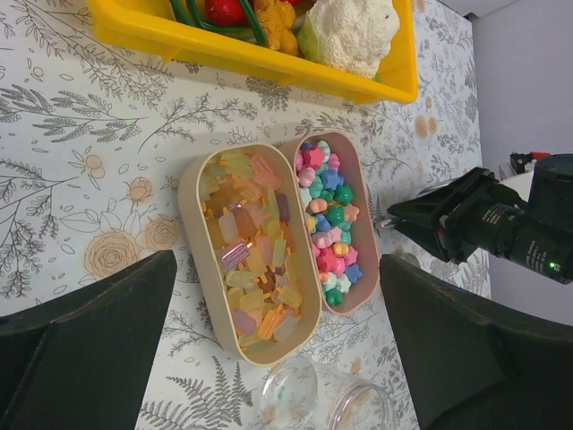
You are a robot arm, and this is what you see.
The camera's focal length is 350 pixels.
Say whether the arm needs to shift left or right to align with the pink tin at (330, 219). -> Right.
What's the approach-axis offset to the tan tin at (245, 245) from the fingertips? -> 99 mm.
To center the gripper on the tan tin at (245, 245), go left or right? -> Left.
